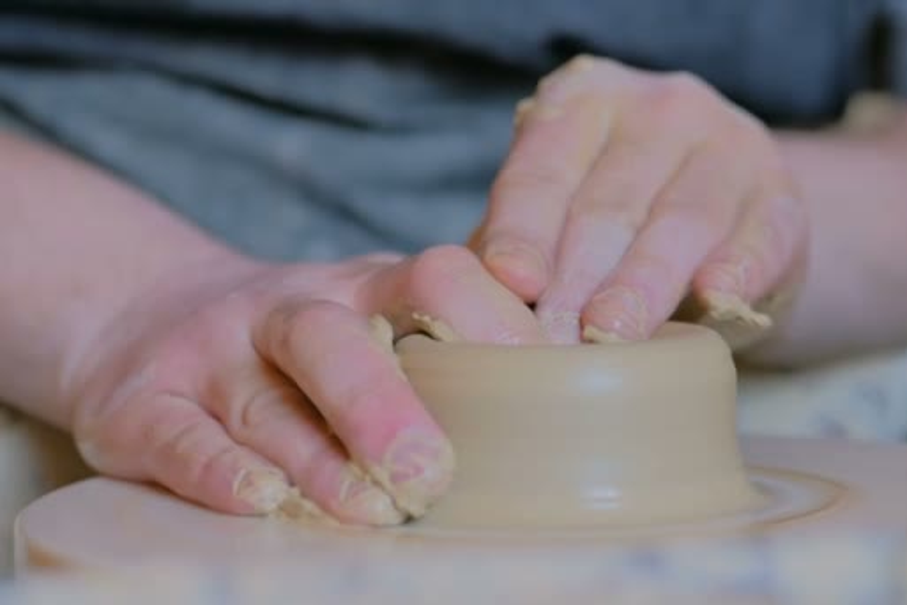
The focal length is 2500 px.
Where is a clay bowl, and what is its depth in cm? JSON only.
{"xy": [584, 430], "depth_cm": 80.3}
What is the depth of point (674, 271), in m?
0.89
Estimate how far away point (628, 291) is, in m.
0.86
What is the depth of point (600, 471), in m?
0.80
